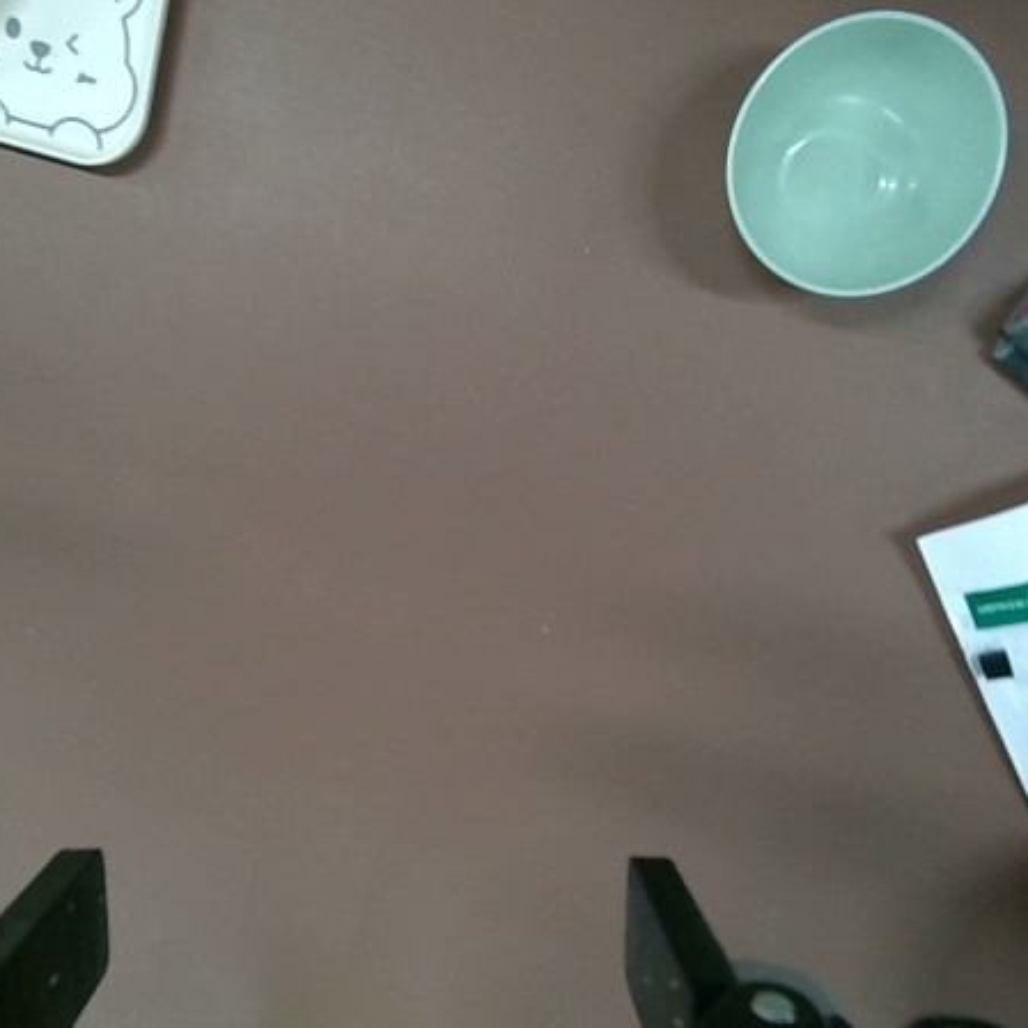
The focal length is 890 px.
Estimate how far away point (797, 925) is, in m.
0.550
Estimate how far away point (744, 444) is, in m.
0.487
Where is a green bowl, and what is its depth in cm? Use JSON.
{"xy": [863, 154], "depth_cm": 43.5}
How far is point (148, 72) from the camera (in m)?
0.480
